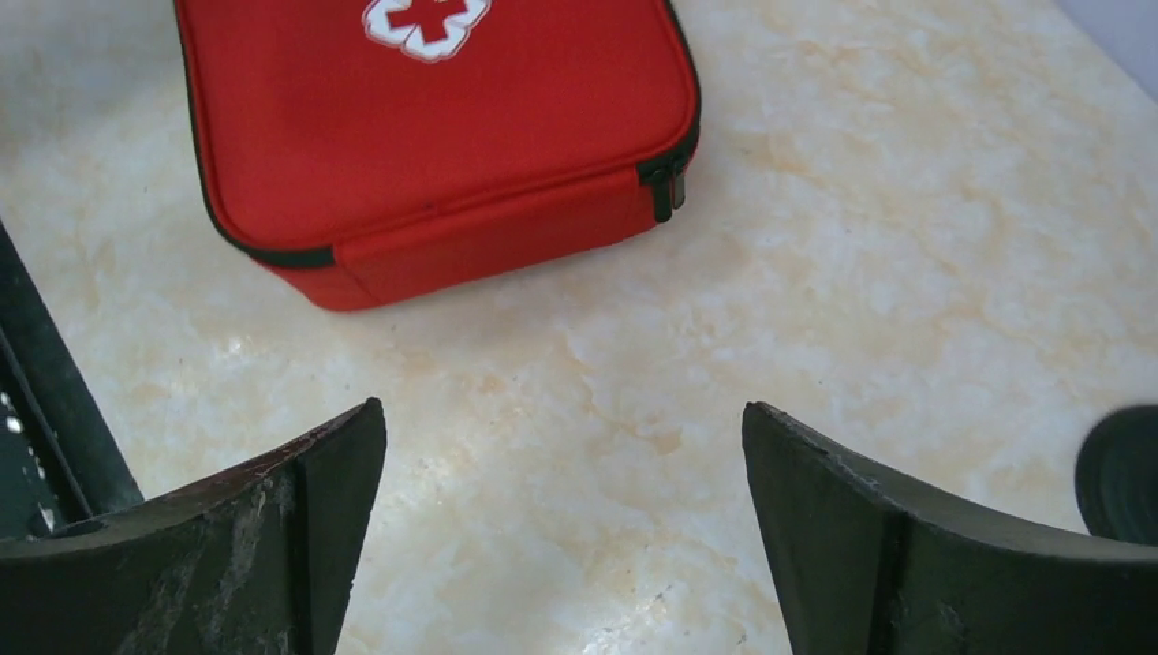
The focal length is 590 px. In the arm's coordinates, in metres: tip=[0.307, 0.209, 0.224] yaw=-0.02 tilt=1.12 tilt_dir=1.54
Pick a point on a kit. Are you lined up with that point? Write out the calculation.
Kit: at (444, 142)
Spot straight below the gripper: (561, 454)
Error right in the picture ≈ -0.060 m
Error up in the picture ≈ 0.146 m
Picture right, in the arm's axes = (cos(yaw), sin(yaw)) = (cos(-0.02), sin(-0.02)) = (1.000, -0.020)
Picture up, in the arm's axes = (-sin(yaw), cos(yaw)) = (0.020, 1.000)
Move = error right × picture right + error up × picture up = -0.060 × (1.000, -0.020) + 0.146 × (0.020, 1.000) = (-0.057, 0.147) m
Goal = tip + move = (0.307, 0.209) + (-0.057, 0.147) = (0.250, 0.356) m
Length of the move = √((-0.057)² + 0.147²) = 0.158 m
Lined up (within 0.02 m)? 0.158 ≥ 0.02, so no
